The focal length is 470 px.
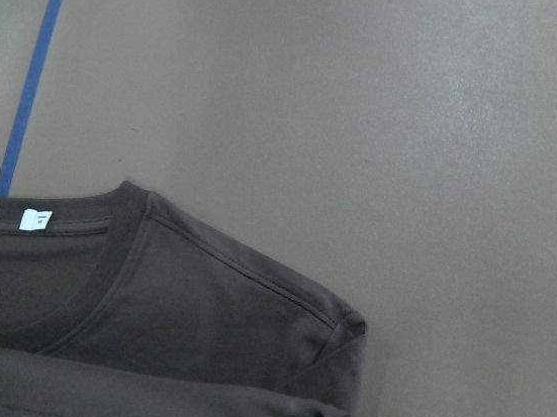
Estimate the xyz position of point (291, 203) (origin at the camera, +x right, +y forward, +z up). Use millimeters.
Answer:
(8, 270, 3)

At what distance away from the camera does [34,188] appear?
11.67 inches

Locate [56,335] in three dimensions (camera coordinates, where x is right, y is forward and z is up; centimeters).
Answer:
(-12.8, 27.3, -7.3)

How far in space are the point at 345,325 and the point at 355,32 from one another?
17.7 centimetres

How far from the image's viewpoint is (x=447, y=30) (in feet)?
0.917

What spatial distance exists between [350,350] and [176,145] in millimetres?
157

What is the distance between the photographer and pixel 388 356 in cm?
24.7

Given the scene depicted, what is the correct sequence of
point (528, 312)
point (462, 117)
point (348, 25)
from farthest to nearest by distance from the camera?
point (348, 25)
point (462, 117)
point (528, 312)

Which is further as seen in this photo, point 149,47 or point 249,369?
point 149,47

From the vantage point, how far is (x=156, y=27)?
308mm

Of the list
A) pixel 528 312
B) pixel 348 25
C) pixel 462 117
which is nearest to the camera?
pixel 528 312

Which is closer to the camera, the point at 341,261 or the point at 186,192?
the point at 341,261

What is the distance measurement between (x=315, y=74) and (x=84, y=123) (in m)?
0.151

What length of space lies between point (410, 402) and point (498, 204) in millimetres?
115

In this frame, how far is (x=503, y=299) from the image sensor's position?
244mm

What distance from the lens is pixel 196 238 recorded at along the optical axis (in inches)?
10.71

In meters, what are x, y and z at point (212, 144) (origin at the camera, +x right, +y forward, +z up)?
(-0.040, 0.285, 0.039)

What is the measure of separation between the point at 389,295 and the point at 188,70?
185 mm

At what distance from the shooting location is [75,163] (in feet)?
0.971

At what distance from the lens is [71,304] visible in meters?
0.276

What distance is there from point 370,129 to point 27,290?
0.737 feet

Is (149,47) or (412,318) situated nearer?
(412,318)

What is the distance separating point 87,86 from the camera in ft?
1.004
